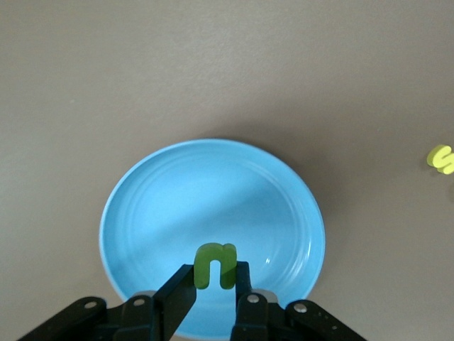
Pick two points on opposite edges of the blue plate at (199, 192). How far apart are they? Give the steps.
Real size: about 18.7 cm
Opposite edges: (102, 216), (323, 226)
Apparent size = sqrt((323 - 102)^2 + (226 - 216)^2) = 221 px
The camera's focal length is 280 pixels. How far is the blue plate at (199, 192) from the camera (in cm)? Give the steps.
Distance = focal length * real size / apparent size = 280 * 18.7 / 221 = 23.7 cm
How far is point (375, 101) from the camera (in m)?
0.229
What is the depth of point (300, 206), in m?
0.237
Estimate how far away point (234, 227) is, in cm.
25.6
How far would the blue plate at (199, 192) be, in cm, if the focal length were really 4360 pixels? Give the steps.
Distance = focal length * real size / apparent size = 4360 * 18.7 / 221 = 368.9 cm
